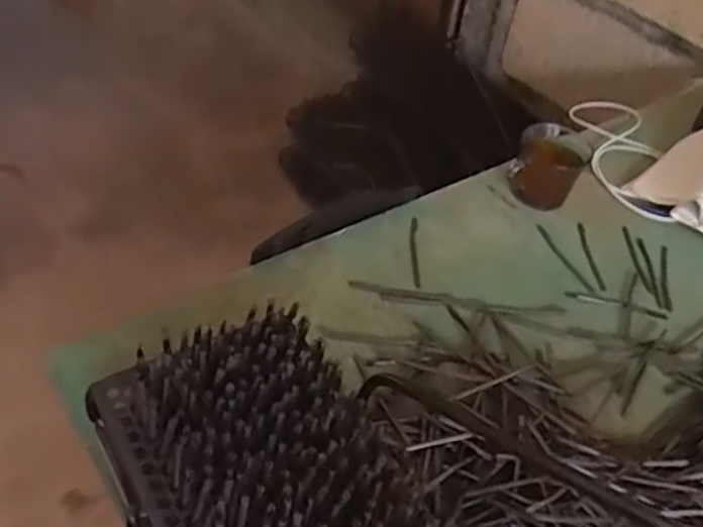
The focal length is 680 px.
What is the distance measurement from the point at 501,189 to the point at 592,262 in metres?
0.13

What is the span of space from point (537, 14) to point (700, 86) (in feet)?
1.78

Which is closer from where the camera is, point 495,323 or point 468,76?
point 495,323

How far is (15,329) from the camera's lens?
125.0cm

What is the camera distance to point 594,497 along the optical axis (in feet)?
1.62

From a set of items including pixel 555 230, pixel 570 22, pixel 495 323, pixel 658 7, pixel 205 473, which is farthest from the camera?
pixel 570 22

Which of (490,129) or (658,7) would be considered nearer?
(658,7)

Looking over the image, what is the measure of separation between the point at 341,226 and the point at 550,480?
315 millimetres

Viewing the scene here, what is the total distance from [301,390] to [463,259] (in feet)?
1.00

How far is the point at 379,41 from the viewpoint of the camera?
161.5cm

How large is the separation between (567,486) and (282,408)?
0.23 metres

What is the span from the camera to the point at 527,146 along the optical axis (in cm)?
74.1

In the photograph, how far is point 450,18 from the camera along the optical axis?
4.534 feet

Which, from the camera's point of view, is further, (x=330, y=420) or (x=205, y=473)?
(x=330, y=420)

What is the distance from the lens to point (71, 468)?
1072 mm

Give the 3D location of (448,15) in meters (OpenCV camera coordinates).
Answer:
(0.203, -0.516, 1.423)

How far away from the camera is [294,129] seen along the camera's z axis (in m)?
1.63

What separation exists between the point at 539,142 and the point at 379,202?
186mm

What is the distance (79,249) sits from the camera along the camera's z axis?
1.33m

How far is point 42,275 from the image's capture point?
130.2cm

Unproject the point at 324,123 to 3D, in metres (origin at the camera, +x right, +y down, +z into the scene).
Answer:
(-0.064, -0.335, 1.636)

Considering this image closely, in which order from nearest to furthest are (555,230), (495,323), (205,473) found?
(205,473), (495,323), (555,230)

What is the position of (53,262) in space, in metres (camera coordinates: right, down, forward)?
(-0.570, -0.001, 1.304)
